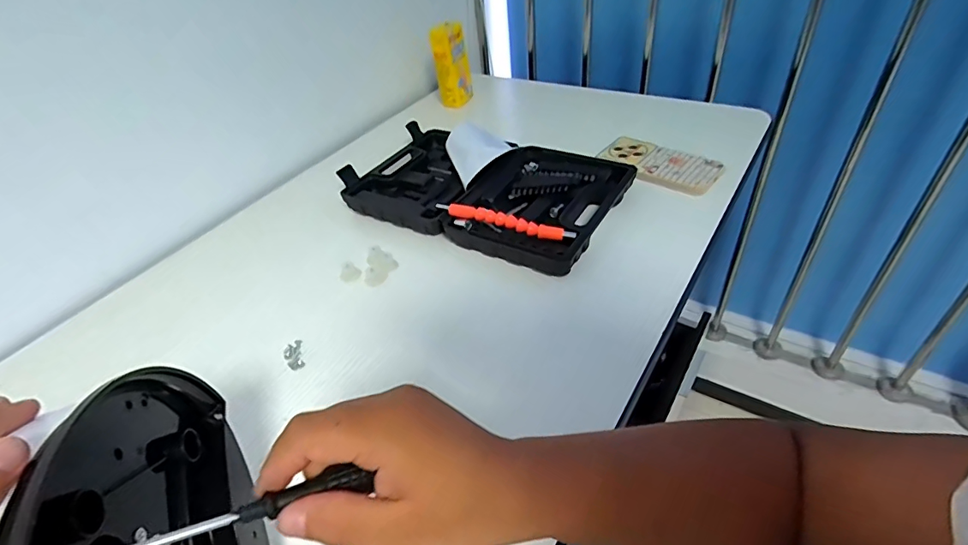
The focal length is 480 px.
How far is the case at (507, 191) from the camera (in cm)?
63.5
